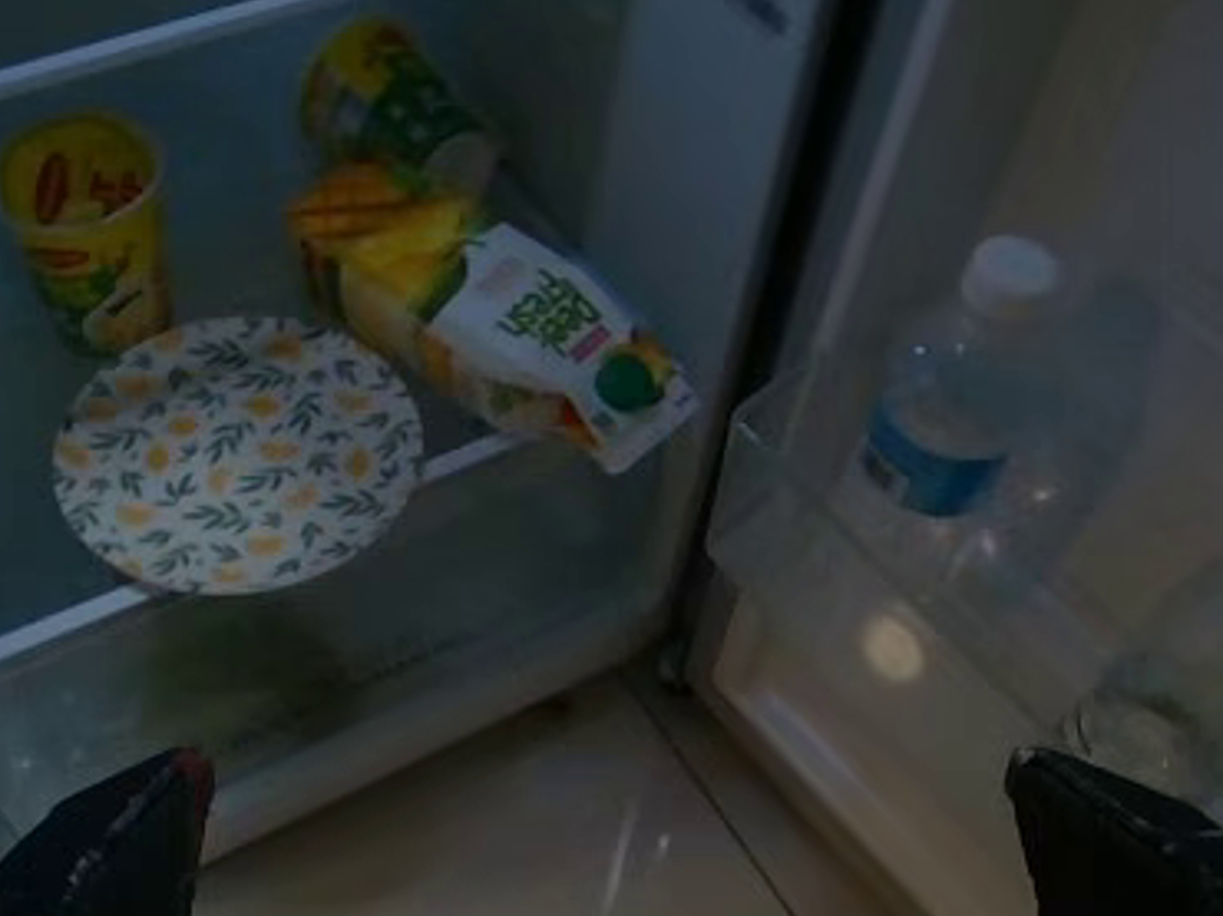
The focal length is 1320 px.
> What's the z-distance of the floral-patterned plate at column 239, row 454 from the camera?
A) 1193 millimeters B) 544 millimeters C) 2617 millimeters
B)
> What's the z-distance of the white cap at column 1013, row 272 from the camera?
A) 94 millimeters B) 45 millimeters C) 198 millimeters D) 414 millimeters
D)
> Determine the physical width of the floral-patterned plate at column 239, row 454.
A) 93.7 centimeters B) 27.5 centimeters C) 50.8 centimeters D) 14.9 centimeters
D)
